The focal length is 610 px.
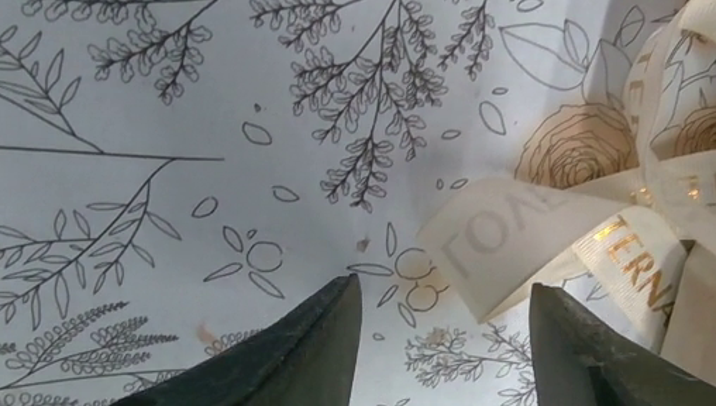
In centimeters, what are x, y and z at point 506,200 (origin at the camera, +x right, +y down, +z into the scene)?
(3.6, -0.1, 14.2)

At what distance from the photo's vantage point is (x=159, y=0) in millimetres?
134

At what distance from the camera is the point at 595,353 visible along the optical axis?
3.58 inches

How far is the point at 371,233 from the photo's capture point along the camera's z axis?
0.499 ft

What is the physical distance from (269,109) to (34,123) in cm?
4.7

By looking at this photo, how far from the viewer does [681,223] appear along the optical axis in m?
0.134

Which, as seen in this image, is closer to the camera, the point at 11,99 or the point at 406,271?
the point at 11,99

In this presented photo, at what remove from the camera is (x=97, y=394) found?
0.502ft

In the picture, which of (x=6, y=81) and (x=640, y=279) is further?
(x=640, y=279)

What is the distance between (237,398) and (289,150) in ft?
0.244

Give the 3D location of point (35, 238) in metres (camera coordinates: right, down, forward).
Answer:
(-0.069, 0.008, 0.143)

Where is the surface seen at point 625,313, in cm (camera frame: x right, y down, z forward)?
(7.7, 3.2, 16.5)

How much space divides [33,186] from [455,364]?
109 millimetres

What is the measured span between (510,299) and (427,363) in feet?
0.098

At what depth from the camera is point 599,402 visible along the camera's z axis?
0.076 meters

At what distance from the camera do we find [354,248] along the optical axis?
0.153 meters

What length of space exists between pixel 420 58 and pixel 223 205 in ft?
0.187

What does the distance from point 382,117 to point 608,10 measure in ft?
0.208

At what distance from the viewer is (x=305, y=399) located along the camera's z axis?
9.8cm

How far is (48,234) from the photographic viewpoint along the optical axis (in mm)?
143
